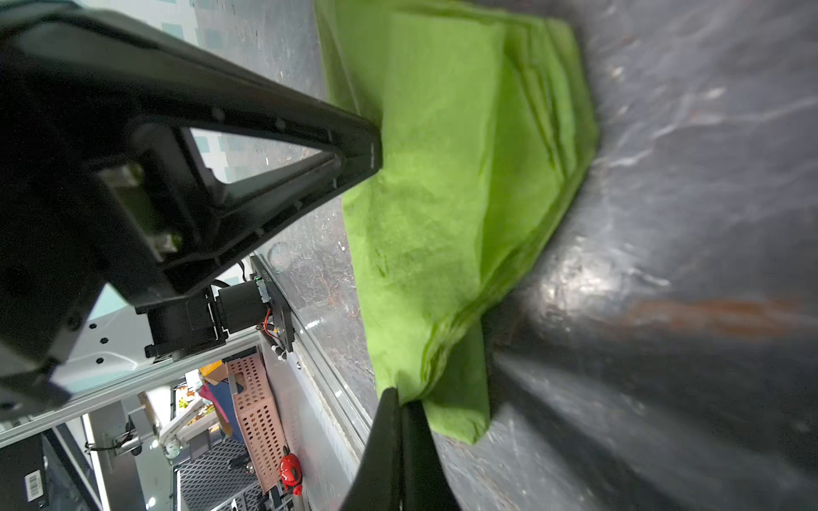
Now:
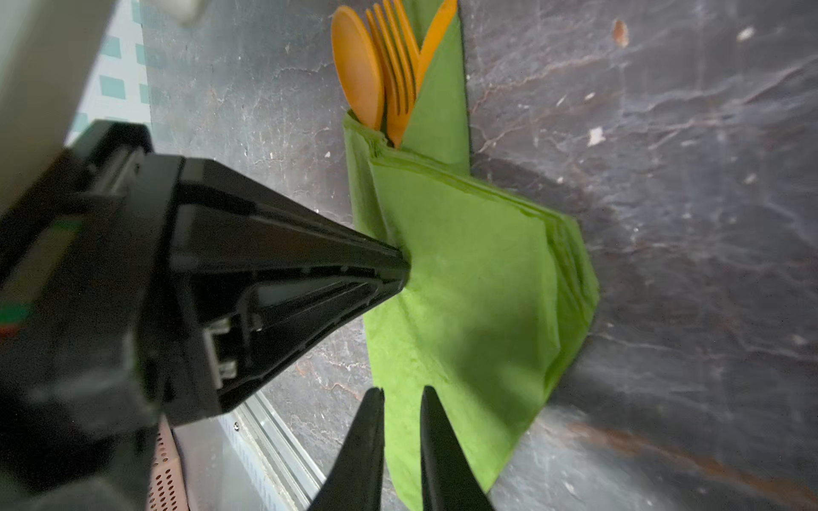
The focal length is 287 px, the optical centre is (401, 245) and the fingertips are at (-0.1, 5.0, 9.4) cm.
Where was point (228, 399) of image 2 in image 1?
[176, 275]
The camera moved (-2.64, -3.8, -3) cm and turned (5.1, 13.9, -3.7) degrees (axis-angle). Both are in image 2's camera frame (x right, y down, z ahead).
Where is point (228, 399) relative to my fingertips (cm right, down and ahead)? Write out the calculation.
Match in image 1: (176, 275)
Lens distortion: small
With the camera's turn undone = (176, 275) rotated by (-5.1, -13.9, 3.7) degrees = (26, 292)
Shift in x = 26 - 228 = -202 px
Pixels from centre = 26 - 401 = -375 px
Depth = (focal length × move right - pixels from centre × move ahead) / shift = (287 × (-2.64) - (-375) × (-3)) / (-202) = (-757.68 - 1125) / (-202) = -1882.68 / (-202) = 9.3 cm
Right of the camera ≈ -5.6 cm
Down from the camera ≈ 4.7 cm
Offset = (right, down, depth) - fingertips = (-5.6, 4.7, 9.3) - (-0.1, 5.0, 9.4) = (-5.5, -0.3, -0.1) cm
Is that point where the fingertips would close? no
